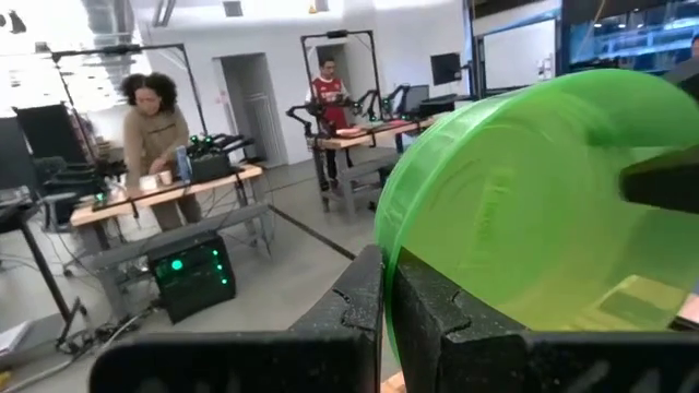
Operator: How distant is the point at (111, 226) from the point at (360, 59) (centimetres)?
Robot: My estimate is 366.3 centimetres.
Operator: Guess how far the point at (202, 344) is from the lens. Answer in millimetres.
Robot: About 35 millimetres from the camera.
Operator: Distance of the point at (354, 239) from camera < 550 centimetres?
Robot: Yes.
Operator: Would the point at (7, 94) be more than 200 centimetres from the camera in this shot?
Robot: Yes.
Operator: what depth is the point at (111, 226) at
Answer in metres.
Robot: Roughly 2.871 metres.
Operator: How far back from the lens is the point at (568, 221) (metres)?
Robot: The point at (568, 221) sits about 0.148 metres away.
